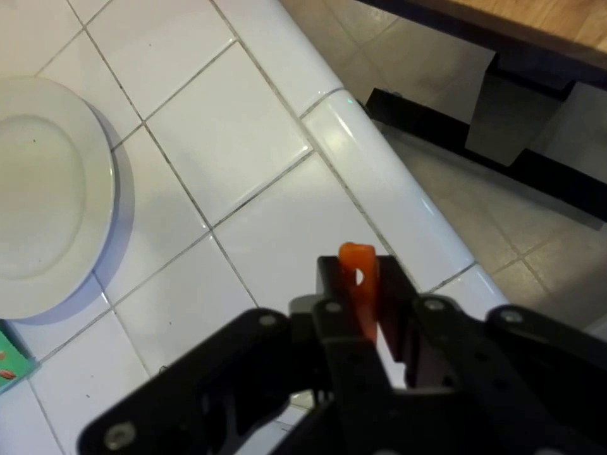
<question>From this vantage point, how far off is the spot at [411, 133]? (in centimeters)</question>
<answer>120.0 cm, roughly.</answer>
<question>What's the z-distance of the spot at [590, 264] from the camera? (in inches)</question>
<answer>The camera is 46.6 in from the spot at [590, 264].</answer>
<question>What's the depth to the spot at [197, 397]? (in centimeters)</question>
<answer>Its depth is about 9.1 cm.</answer>
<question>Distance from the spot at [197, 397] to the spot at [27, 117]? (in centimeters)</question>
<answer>It's about 40.0 cm.</answer>
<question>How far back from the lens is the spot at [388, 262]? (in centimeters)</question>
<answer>Looks like 16.2 cm.</answer>
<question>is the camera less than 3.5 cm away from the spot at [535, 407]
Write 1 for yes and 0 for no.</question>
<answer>0</answer>
